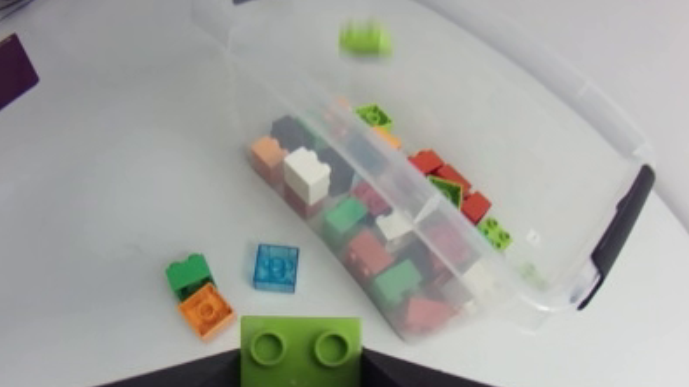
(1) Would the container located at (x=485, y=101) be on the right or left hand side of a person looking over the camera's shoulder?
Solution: right
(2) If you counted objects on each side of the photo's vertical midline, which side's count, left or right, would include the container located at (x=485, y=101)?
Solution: right
